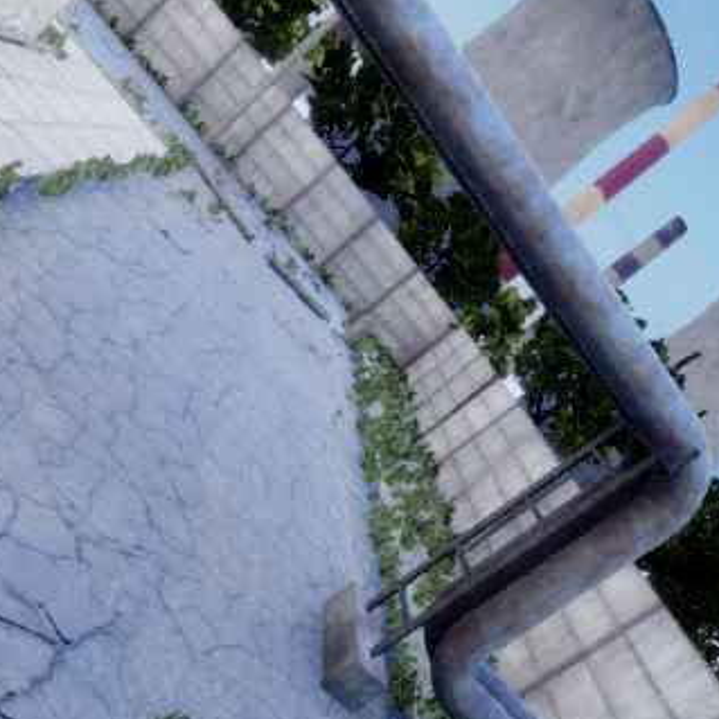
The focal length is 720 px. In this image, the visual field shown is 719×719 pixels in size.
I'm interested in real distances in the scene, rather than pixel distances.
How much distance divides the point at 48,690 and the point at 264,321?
14.4 m

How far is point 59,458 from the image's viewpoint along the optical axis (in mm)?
7326

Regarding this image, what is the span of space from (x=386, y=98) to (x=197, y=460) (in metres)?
31.7

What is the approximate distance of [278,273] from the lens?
2524 cm

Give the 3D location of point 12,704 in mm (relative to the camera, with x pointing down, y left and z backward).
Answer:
(2327, 2343, -4606)

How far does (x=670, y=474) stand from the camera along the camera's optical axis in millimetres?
8014

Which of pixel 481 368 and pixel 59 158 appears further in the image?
pixel 481 368

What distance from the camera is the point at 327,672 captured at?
27.5 ft

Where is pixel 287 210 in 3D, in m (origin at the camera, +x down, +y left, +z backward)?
(-6.32, 3.16, -33.81)

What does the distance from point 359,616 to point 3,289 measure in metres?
5.91

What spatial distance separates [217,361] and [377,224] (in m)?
21.6

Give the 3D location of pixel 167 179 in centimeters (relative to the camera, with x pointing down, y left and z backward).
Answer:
(-469, 517, -2089)

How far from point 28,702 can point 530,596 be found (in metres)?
5.69

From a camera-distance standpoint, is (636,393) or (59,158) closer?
(636,393)

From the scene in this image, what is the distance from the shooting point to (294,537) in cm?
1081

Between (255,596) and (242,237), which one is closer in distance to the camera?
(255,596)

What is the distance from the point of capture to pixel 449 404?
28.2 meters

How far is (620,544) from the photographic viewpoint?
813 cm

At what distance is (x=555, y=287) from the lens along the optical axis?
734cm

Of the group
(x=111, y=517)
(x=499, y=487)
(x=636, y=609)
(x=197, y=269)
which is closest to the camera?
(x=111, y=517)

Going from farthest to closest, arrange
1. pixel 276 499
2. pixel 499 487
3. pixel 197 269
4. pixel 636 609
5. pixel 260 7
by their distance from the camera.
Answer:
pixel 260 7, pixel 499 487, pixel 197 269, pixel 636 609, pixel 276 499

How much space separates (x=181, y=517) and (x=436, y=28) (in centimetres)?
570

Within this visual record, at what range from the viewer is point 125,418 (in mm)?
9086
